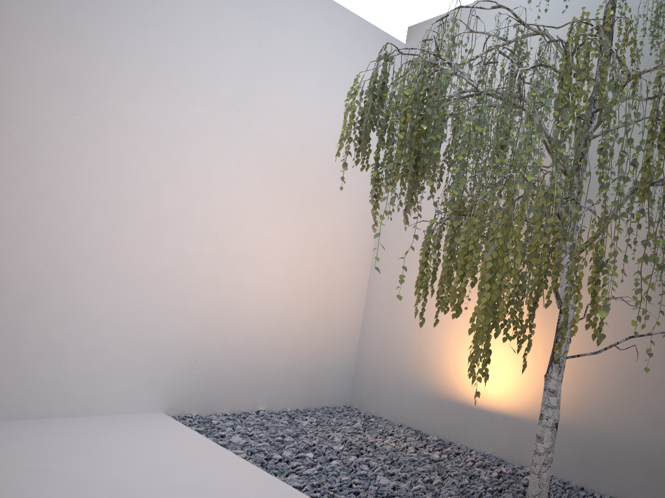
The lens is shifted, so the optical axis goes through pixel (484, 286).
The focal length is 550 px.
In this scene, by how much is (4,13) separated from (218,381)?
7.94ft

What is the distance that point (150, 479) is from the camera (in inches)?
94.8

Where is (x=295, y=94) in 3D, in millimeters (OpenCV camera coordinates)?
(-1469, -1442, 4119)

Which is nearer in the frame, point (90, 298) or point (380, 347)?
point (90, 298)

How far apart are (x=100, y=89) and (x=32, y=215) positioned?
82cm

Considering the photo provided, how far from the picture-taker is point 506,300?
164 centimetres

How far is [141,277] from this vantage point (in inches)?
135

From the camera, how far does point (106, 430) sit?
3035 millimetres

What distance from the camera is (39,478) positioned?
2.26 m

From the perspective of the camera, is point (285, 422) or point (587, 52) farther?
point (285, 422)

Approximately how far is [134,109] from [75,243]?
0.88 m

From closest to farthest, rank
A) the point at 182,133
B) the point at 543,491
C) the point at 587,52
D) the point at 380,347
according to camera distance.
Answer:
1. the point at 587,52
2. the point at 543,491
3. the point at 182,133
4. the point at 380,347

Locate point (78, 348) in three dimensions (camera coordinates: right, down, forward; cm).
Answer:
(-239, 37, 322)

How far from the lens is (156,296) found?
3507 mm

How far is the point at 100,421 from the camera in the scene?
3.21 meters

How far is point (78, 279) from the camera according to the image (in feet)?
10.5

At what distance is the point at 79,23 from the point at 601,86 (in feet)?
9.98

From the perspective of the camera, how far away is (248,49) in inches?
151

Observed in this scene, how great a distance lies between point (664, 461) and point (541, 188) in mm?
1885

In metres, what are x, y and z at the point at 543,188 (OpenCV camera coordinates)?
(0.19, -0.34, 1.92)

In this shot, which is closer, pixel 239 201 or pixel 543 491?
pixel 543 491

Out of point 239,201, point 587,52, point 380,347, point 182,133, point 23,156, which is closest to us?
point 587,52

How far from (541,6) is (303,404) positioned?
3.49 meters
